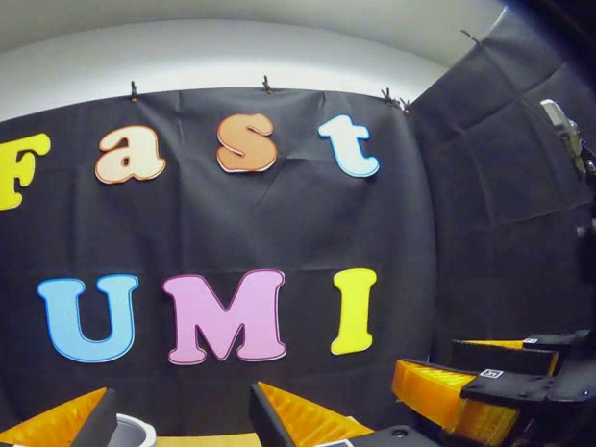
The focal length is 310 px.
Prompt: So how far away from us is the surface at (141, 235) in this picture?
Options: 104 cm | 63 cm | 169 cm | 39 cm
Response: 63 cm

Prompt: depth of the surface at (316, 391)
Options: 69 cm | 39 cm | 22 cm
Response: 69 cm

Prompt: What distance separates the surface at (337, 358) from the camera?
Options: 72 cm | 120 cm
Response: 72 cm

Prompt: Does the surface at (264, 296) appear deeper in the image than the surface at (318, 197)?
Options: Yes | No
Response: No

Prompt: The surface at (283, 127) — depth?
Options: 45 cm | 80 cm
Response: 80 cm

